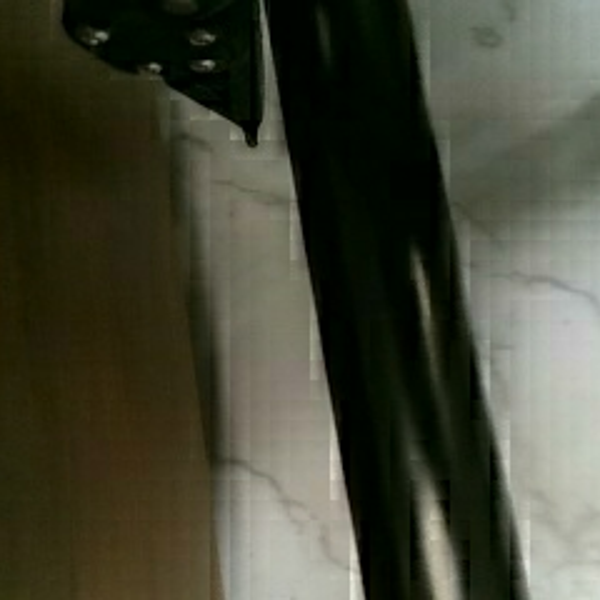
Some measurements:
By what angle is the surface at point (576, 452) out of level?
about 0°

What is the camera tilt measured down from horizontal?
about 75°

